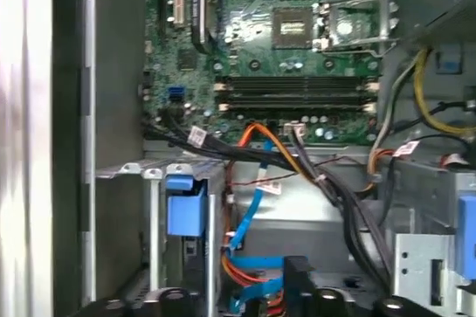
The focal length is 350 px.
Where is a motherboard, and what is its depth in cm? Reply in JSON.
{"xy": [268, 15], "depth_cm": 35.9}
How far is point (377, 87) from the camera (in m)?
0.330
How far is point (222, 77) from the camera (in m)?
0.352
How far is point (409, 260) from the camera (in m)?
0.208
